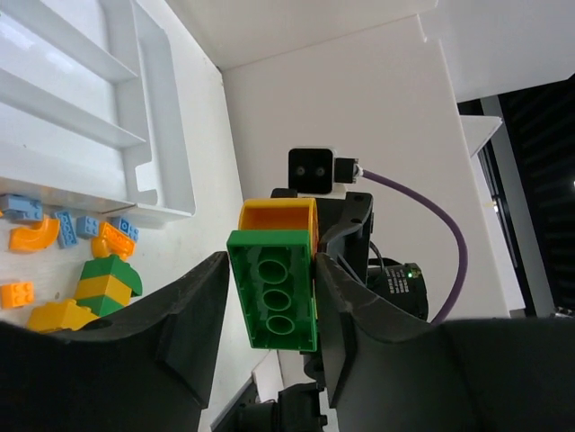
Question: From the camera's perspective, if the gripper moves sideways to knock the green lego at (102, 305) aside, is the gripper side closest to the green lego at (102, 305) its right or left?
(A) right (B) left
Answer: (B)

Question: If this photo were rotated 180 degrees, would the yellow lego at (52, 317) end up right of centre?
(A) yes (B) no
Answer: (A)

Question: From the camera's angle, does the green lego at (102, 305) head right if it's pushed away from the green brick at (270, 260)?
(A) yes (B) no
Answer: (B)

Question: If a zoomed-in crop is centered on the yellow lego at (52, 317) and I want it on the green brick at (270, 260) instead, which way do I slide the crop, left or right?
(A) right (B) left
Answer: (A)

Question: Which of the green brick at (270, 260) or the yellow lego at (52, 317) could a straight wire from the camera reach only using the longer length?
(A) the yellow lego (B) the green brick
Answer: (A)

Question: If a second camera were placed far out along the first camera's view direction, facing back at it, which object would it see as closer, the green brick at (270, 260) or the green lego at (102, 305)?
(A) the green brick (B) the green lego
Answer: (B)

